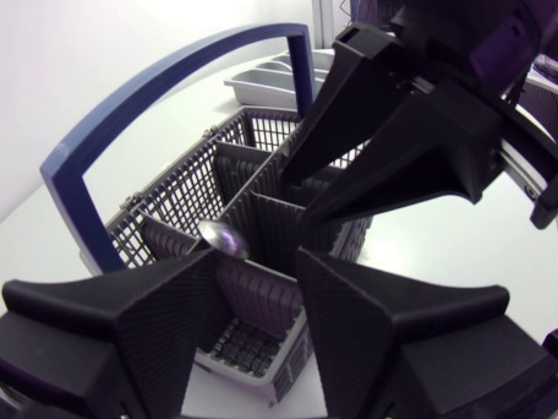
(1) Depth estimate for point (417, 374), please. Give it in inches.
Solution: 1.3 inches.
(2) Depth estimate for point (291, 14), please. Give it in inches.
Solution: 39.8 inches.
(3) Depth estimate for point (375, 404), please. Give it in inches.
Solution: 1.8 inches.
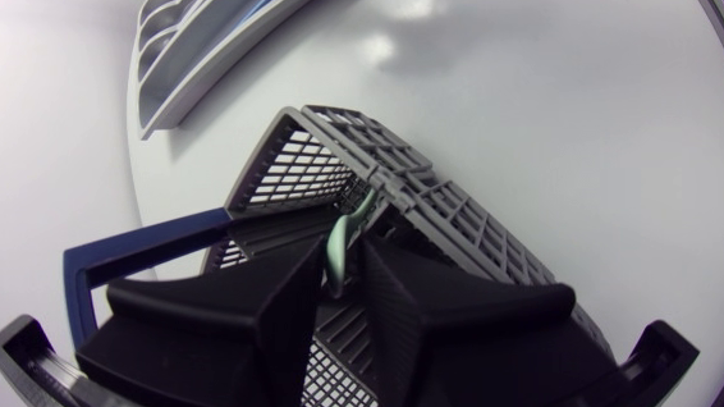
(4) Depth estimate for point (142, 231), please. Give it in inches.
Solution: 3.5 inches.
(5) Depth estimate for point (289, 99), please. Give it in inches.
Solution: 10.1 inches.
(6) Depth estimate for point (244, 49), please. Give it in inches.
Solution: 10.2 inches.
